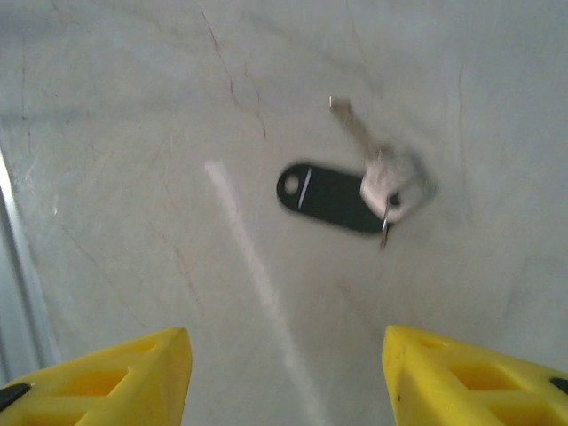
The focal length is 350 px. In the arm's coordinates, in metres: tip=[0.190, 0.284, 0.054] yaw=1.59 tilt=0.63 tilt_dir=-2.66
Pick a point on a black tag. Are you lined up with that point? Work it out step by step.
Black tag: at (330, 196)
Going straight down, the gripper lands at: (321, 315)
Offset right in the picture ≈ 0.005 m
Offset up in the picture ≈ 0.046 m
Picture right, in the arm's axes = (cos(yaw), sin(yaw)) = (cos(1.59), sin(1.59)) = (-0.019, 1.000)
Picture up, in the arm's axes = (-sin(yaw), cos(yaw)) = (-1.000, -0.019)
Move = offset right × picture right + offset up × picture up = 0.005 × (-0.019, 1.000) + 0.046 × (-1.000, -0.019) = (-0.046, 0.004) m
Goal = tip + move = (0.190, 0.284) + (-0.046, 0.004) = (0.144, 0.288) m
Distance to move = √((-0.046)² + 0.004²) = 0.046 m
Lined up (within 0.02 m)? 0.046 ≥ 0.02, so no
